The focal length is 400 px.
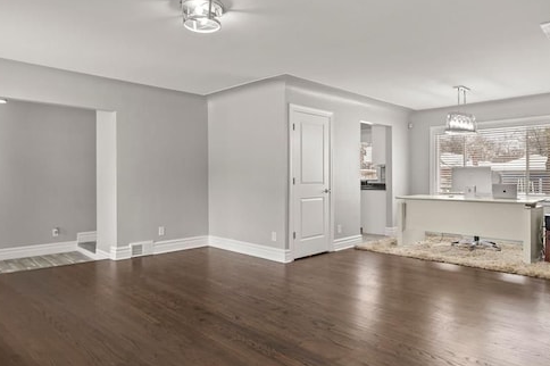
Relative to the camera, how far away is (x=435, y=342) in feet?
8.90

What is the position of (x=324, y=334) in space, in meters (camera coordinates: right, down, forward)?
(0.35, 1.08, 2.85)

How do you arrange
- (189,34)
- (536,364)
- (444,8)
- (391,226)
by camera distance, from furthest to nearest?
(391,226)
(189,34)
(444,8)
(536,364)

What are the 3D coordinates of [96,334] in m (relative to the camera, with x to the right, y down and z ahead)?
(-1.28, 1.09, 2.88)

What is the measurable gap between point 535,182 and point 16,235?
313 inches

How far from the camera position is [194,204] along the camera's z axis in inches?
245

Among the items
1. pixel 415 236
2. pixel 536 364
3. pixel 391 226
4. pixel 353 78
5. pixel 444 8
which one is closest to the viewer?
pixel 536 364

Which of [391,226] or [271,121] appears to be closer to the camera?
[271,121]

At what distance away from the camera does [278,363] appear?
2.43 meters

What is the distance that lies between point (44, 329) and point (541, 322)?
3.78 meters

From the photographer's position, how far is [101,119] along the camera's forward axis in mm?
5556

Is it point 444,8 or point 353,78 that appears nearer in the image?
point 444,8

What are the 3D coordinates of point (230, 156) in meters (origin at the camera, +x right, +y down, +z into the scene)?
(-0.68, -0.41, 6.04)

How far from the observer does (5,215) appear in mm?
5461

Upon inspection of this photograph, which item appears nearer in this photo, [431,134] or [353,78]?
[353,78]

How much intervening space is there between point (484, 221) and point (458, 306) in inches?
87.8

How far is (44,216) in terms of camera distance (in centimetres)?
584

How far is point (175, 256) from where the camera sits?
561cm

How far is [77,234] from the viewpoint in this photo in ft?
20.3

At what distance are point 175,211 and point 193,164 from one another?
2.62 ft

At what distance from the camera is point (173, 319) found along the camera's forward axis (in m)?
3.16

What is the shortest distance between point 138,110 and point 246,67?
187cm

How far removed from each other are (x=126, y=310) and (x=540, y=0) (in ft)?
13.1
